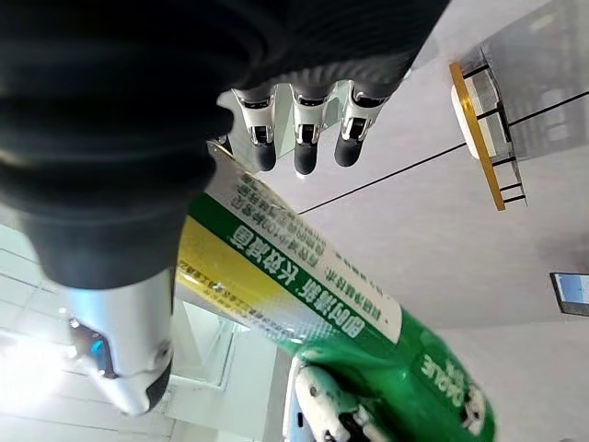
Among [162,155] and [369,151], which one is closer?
[162,155]

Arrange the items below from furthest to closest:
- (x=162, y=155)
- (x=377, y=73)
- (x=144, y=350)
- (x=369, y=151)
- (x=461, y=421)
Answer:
(x=369, y=151) → (x=461, y=421) → (x=377, y=73) → (x=144, y=350) → (x=162, y=155)

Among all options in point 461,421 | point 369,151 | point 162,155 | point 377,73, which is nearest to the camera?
point 162,155

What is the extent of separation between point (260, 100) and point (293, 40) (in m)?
0.06

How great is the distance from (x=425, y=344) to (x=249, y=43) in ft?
0.46

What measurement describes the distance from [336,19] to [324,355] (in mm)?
125

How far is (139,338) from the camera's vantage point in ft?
0.26

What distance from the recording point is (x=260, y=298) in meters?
0.12

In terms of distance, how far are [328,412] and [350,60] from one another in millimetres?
142

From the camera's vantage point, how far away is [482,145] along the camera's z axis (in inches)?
17.57

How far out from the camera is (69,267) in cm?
6.4

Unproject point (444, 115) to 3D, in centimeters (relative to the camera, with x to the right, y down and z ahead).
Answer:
(31.6, -23.0, 55.9)

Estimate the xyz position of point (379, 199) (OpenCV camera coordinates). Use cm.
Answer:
(25.7, -9.3, 75.1)

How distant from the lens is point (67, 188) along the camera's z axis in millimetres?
53

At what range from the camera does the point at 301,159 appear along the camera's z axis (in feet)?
0.65

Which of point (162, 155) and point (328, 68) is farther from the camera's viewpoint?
point (328, 68)

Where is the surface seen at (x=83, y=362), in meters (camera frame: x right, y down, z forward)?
(-0.052, 0.033, 0.076)

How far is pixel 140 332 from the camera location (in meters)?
0.08

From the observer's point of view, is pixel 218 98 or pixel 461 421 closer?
pixel 218 98

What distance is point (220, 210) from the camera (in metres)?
0.10

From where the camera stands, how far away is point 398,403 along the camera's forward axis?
5.12 inches

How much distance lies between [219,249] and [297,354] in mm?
68

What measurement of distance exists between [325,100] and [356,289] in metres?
0.10
